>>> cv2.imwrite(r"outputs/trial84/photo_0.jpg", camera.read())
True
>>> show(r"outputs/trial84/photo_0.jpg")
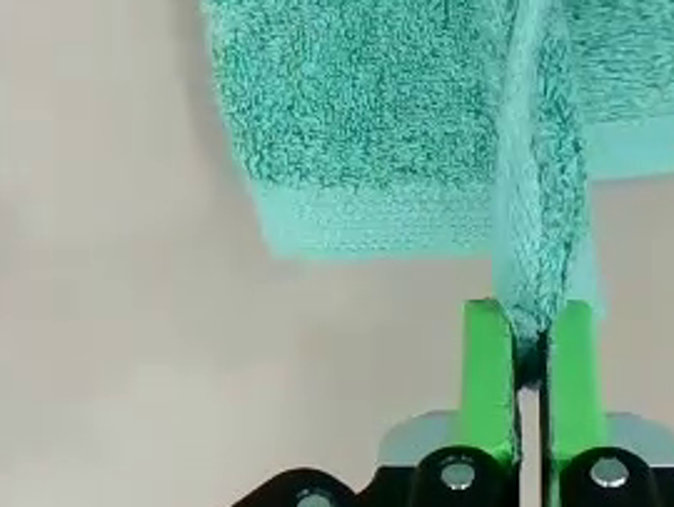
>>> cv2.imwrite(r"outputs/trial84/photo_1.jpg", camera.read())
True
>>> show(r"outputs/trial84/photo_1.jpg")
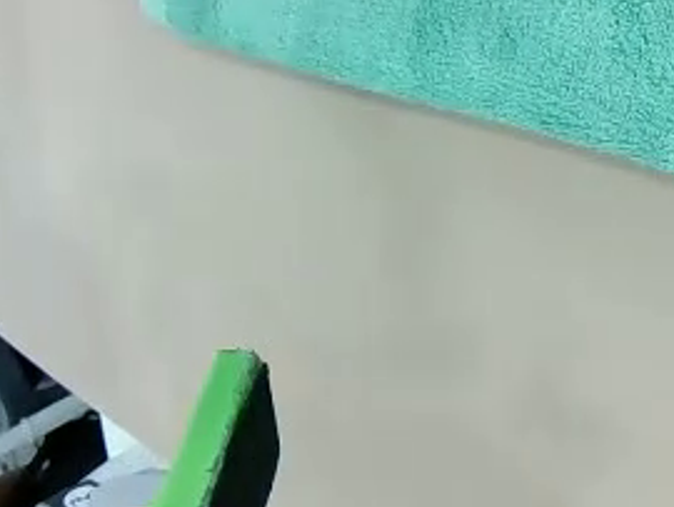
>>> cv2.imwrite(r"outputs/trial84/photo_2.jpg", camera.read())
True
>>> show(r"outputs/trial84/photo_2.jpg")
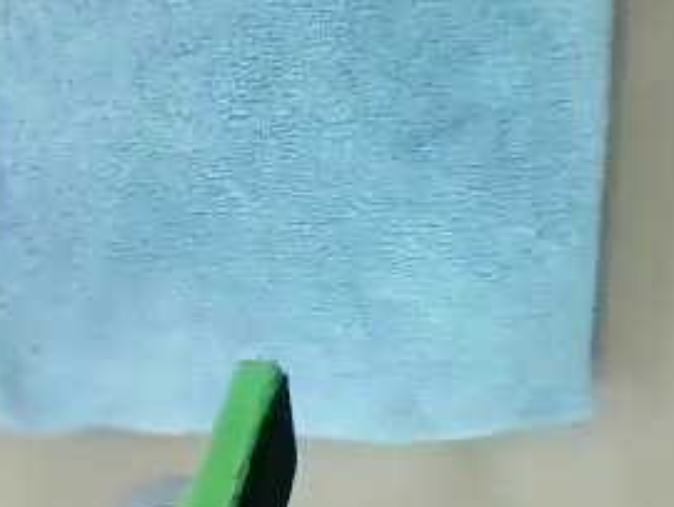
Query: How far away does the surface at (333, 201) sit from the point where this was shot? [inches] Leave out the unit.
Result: 9.0
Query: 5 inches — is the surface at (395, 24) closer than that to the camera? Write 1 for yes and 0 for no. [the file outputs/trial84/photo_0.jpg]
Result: 0
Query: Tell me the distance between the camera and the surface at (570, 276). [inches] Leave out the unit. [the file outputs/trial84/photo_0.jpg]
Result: 5.5
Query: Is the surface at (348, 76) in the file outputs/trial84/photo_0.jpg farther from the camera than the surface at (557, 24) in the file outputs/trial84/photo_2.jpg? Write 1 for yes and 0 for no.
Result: 1
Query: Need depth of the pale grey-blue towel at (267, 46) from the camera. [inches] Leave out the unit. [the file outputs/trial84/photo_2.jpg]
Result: 8.5
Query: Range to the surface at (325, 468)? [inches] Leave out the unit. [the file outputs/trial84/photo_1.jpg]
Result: 20.1
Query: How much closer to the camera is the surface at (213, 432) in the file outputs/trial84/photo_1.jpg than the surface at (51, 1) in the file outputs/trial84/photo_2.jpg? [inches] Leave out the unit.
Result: 4.3
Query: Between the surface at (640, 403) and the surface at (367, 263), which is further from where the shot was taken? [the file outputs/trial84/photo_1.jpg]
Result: surface at (367, 263)
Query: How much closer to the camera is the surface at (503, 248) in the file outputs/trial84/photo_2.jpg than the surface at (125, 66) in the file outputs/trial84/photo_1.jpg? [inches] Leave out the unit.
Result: 11.4
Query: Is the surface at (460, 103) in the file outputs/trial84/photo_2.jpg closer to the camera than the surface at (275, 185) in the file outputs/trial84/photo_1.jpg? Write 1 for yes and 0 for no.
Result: 1
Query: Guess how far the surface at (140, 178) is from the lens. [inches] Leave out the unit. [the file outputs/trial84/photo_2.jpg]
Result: 9.5
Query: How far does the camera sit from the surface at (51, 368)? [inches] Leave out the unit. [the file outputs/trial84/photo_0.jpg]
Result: 11.4
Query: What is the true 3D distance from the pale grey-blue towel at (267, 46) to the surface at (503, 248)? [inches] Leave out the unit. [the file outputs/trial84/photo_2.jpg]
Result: 3.0
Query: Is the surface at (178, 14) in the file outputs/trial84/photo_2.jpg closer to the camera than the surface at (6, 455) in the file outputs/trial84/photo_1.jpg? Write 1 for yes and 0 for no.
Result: 1
